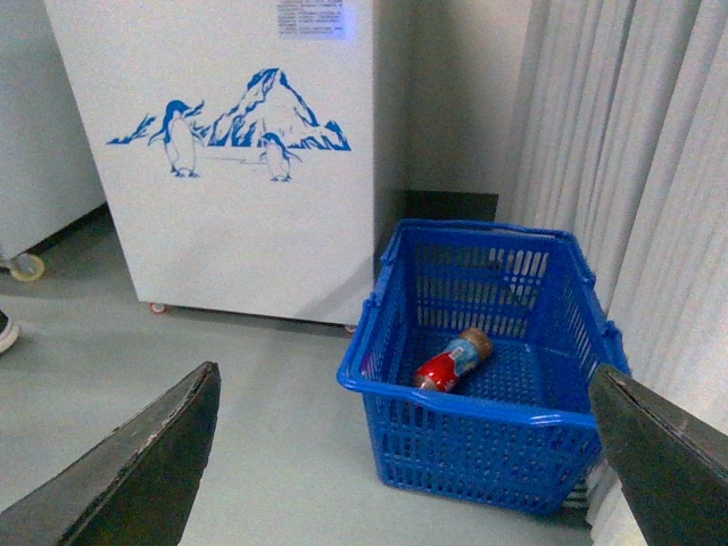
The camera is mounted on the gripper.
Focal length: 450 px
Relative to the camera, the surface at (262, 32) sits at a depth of 63.1 cm.
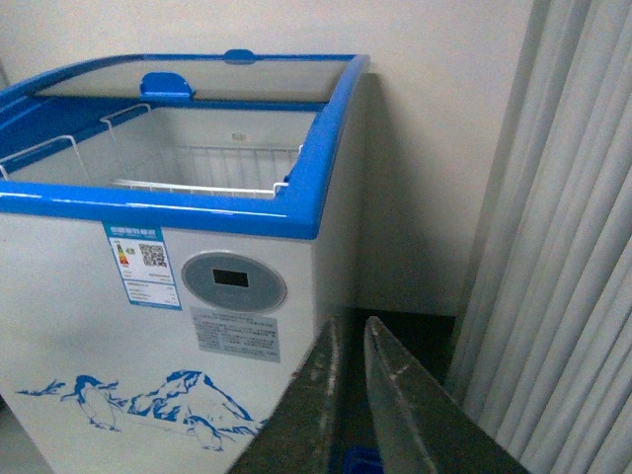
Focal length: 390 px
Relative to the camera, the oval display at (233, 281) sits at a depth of 40.8 cm.
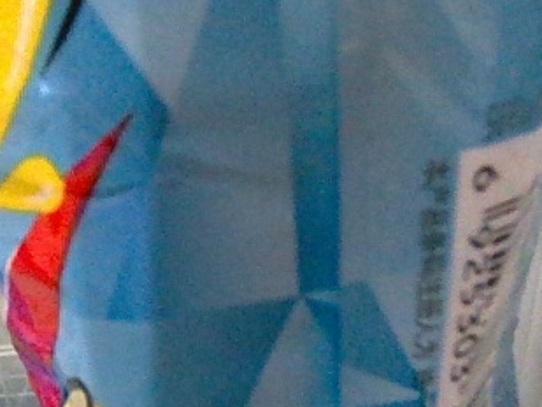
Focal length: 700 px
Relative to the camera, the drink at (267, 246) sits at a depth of 5.8 cm.
